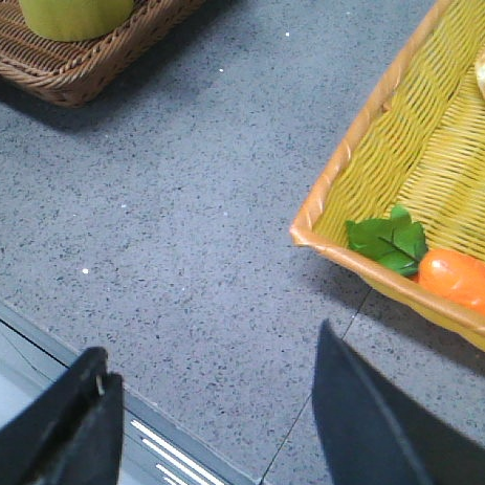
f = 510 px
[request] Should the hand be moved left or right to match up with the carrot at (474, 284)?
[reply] Right, as far as I can tell.
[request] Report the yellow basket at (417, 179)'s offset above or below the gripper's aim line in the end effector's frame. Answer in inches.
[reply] Go 1 inch down.
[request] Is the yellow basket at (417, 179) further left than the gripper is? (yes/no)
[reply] No.
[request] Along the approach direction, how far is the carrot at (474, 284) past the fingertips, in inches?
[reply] 7 inches ahead.
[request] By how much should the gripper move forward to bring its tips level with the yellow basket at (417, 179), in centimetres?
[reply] Looks like 29 centimetres.
